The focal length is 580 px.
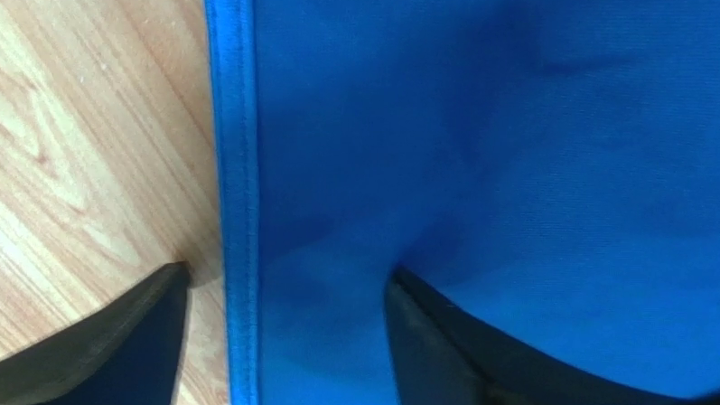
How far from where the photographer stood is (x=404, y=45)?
12.3cm

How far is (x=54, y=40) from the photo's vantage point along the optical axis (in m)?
0.12

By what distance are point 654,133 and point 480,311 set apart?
0.06m

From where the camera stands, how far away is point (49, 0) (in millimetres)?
111

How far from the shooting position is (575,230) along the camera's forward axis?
0.495 ft

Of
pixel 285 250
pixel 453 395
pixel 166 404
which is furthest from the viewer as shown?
pixel 285 250

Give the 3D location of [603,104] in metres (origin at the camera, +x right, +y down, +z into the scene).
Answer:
(0.053, -0.021, 0.134)

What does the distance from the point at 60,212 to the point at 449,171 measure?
0.09 metres

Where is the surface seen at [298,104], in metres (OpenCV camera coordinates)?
(-0.014, -0.021, 0.127)

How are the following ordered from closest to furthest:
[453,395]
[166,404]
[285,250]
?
[453,395] < [166,404] < [285,250]

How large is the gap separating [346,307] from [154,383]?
2.46 inches

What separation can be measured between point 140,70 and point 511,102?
81 mm

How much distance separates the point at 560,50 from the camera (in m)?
0.13

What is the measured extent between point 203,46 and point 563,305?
0.11 m

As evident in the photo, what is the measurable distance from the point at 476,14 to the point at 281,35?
4.0 centimetres

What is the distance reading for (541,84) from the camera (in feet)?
0.43

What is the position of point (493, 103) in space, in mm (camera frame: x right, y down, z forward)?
(29, -22, 131)

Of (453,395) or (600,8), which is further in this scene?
(600,8)

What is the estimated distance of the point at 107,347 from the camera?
8.6cm

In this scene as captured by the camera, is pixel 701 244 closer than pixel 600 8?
No

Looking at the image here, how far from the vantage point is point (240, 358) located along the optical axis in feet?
0.53

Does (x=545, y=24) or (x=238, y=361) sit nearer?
(x=545, y=24)

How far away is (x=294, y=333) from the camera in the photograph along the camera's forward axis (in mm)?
160
